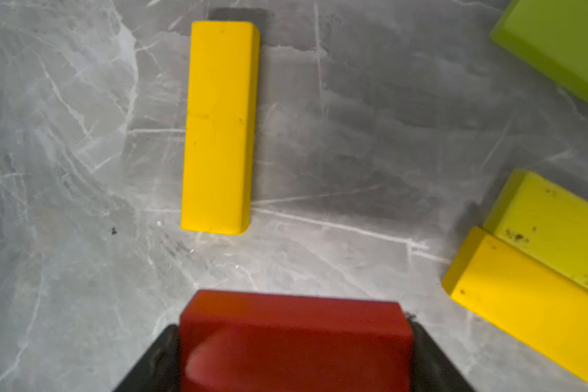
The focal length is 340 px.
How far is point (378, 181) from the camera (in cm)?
15.8
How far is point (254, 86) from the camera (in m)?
0.160
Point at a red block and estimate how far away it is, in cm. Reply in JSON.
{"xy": [296, 365], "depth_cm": 8.1}
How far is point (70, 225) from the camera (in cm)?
18.1
